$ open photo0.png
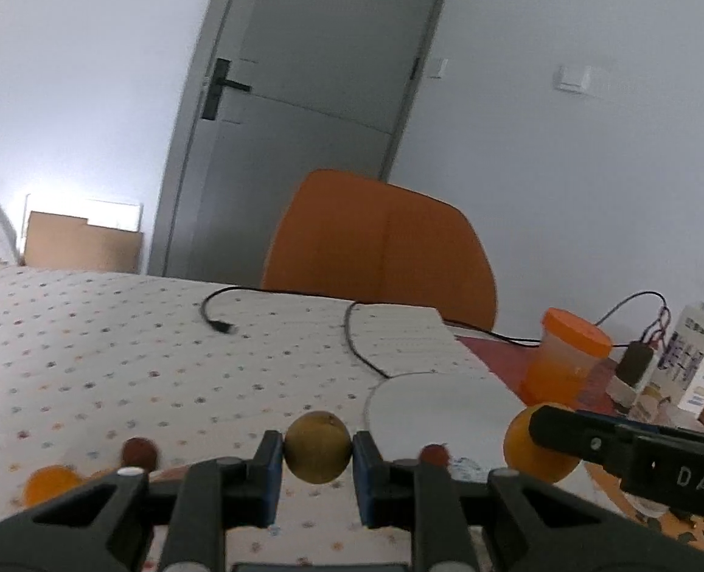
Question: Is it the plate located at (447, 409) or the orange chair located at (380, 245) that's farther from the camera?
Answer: the orange chair

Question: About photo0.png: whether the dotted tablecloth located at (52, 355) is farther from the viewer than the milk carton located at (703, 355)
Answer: no

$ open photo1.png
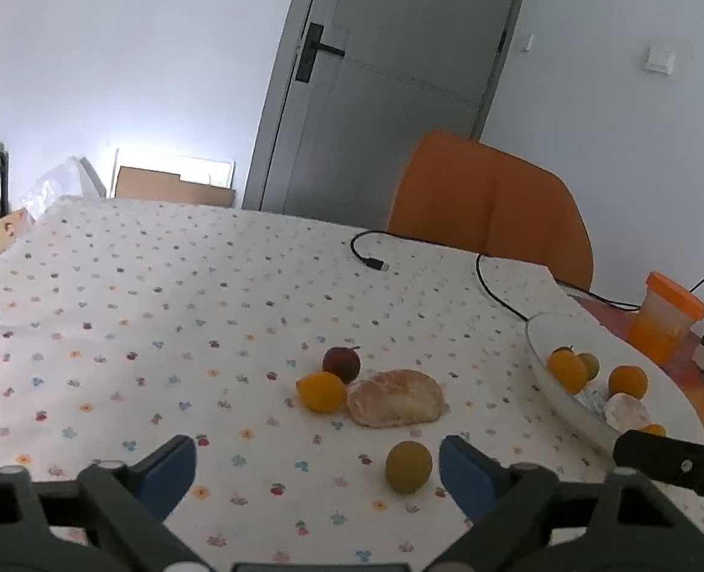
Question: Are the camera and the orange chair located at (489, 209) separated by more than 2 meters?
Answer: no

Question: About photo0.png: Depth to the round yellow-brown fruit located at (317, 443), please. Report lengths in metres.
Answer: roughly 0.140 meters

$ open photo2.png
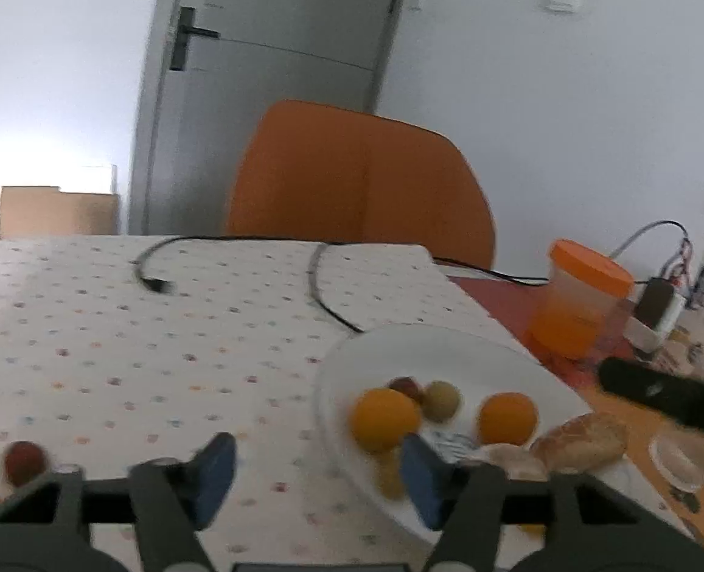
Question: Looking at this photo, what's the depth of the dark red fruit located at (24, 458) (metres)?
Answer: roughly 0.162 meters

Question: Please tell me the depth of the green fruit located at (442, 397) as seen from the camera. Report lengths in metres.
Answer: roughly 0.285 meters

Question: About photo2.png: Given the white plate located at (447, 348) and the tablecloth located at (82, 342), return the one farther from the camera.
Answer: the white plate

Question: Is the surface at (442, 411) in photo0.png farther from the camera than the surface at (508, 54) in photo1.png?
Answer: no

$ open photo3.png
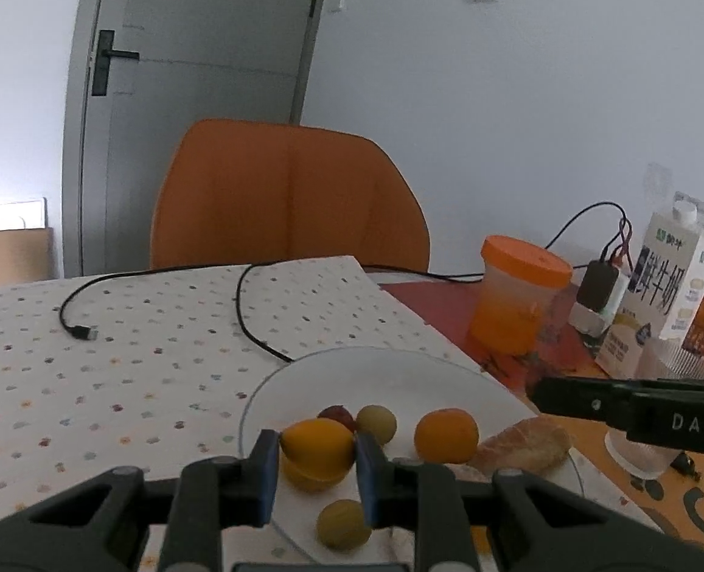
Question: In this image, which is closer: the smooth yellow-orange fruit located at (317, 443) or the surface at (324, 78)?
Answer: the smooth yellow-orange fruit located at (317, 443)

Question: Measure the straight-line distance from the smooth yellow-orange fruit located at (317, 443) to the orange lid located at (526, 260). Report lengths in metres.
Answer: roughly 0.349 meters

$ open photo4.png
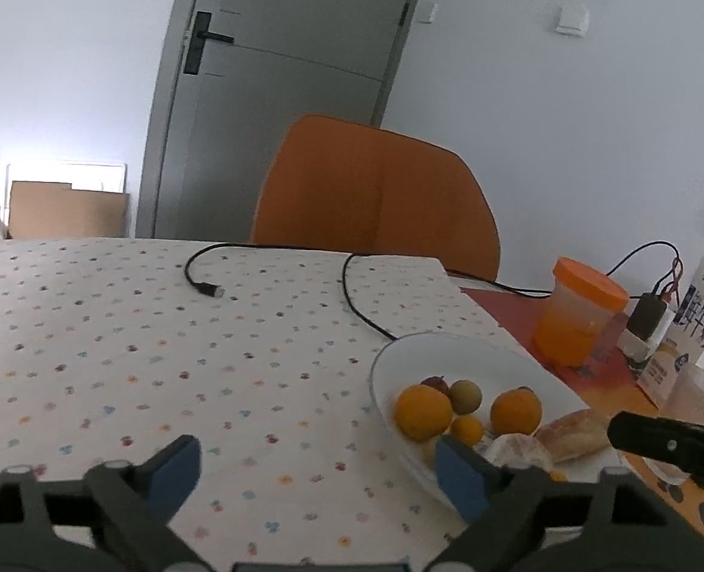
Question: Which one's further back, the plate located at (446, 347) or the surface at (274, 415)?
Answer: the plate located at (446, 347)

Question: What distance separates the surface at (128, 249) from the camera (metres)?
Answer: roughly 0.441 meters

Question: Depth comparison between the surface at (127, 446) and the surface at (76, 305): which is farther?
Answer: the surface at (76, 305)

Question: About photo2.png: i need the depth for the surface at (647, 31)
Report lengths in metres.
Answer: roughly 0.707 meters

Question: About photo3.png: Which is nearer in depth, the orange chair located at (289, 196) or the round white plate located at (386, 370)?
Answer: the round white plate

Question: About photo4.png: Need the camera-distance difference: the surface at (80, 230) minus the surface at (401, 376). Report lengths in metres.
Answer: roughly 1.073 meters

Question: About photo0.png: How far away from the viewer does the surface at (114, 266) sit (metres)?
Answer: roughly 1.516 meters

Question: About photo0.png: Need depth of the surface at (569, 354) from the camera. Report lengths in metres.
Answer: roughly 0.512 meters

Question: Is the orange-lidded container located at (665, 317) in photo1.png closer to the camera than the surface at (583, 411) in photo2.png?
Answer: no

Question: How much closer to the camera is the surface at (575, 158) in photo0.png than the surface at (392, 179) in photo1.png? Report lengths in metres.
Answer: 0.781 meters

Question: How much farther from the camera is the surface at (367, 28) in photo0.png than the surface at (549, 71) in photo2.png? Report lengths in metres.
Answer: 0.635 meters

